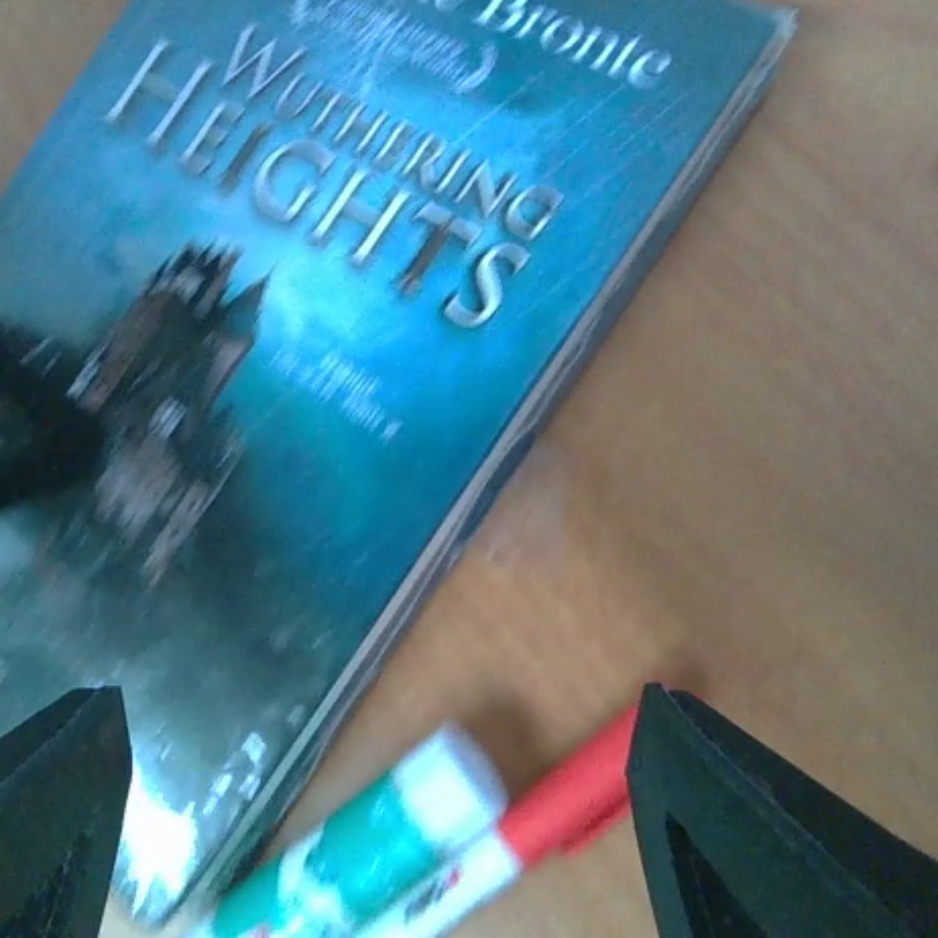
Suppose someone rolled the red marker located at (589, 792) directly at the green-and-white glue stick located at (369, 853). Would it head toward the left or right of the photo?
Left.

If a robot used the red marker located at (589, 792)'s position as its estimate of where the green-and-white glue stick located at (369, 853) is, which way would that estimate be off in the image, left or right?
Right.

